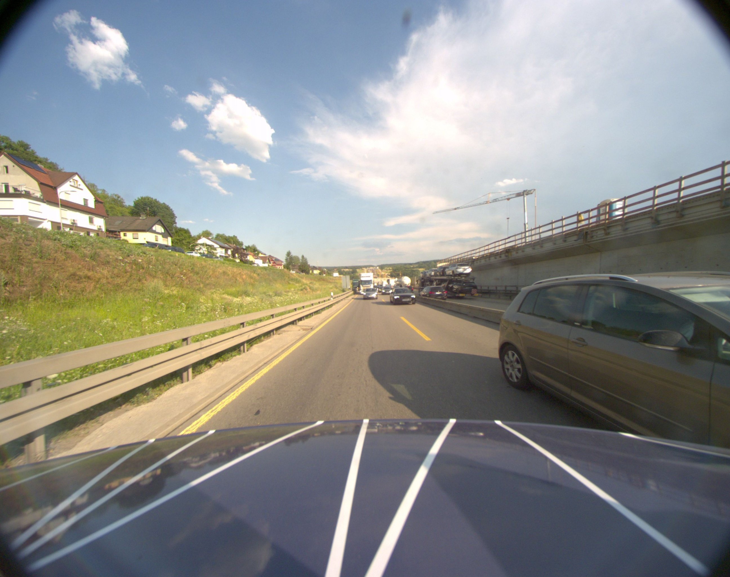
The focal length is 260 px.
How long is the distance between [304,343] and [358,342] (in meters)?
1.70

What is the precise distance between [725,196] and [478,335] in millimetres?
13223

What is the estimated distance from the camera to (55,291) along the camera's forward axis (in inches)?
453

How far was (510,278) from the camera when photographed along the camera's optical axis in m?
30.0

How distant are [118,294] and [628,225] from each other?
1152 inches

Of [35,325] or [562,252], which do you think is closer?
[35,325]

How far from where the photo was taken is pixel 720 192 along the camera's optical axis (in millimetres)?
11007

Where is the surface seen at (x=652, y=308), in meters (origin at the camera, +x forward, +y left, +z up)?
(2.67, -2.99, -0.17)

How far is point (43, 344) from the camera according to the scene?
6149mm

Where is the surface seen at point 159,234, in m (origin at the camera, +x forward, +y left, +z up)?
(60.57, 48.79, 13.43)

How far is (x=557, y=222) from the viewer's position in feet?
68.0

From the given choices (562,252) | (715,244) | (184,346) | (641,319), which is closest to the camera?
(641,319)

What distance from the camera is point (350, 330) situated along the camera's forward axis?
10090mm

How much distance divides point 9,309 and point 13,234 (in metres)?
7.88

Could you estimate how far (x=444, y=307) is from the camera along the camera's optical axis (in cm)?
1695

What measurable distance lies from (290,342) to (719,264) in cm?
1957

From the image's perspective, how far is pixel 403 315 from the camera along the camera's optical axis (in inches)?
582

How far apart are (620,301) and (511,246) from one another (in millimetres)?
28222

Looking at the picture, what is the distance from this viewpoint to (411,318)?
43.5ft

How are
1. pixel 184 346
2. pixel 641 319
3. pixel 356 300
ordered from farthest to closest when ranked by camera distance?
pixel 356 300, pixel 184 346, pixel 641 319

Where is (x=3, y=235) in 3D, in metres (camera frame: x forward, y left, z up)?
(13.16, 18.63, 2.88)

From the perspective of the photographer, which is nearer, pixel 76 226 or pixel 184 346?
pixel 184 346
